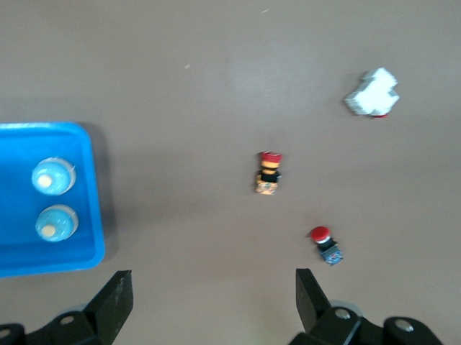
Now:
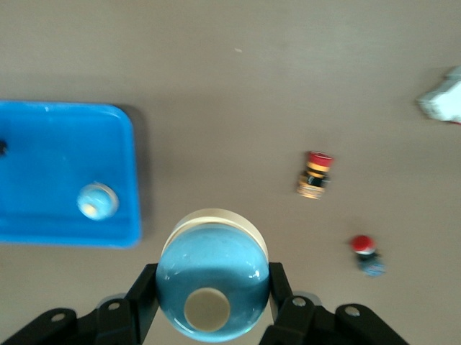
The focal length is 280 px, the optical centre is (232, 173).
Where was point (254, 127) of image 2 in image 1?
[208, 134]
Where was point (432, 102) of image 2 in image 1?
[354, 99]
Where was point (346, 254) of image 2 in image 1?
[306, 245]
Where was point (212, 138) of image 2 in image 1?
[170, 147]
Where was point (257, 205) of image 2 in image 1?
[219, 208]
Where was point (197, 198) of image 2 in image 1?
[160, 208]
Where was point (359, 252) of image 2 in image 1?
[317, 242]
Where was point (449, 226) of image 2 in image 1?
[389, 208]
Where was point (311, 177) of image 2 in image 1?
[266, 174]
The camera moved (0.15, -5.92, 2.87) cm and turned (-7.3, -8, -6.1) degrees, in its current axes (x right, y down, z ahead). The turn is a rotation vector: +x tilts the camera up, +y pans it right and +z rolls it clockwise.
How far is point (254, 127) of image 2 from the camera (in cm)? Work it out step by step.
In image 1: (208, 134)
Lens distortion: small
Corrected for the turn = (208, 134) rotated by (7.3, 8, 6.1) degrees = (253, 97)
Shift in y = 97 - 127 = -30 px
Pixels from centre = 97 - 173 = -76 px
Depth = (focal length * move down - pixels from centre * move ahead) / shift = (280 * (-5.92) - (-76) * 2.87) / (-30) = (-1657.6 - (-218.12)) / (-30) = -1439.48 / (-30) = 48.0 cm
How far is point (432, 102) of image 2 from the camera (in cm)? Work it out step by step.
In image 1: (354, 99)
Lens distortion: small
Corrected for the turn = (354, 99) rotated by (7.3, 8, 6.1) degrees = (421, 69)
Shift in y = 69 - 102 = -33 px
Pixels from centre = 69 - 173 = -104 px
Depth = (focal length * move down - pixels from centre * move ahead) / shift = (280 * (-5.92) - (-104) * 2.87) / (-33) = (-1657.6 - (-298.48)) / (-33) = -1359.12 / (-33) = 41.2 cm
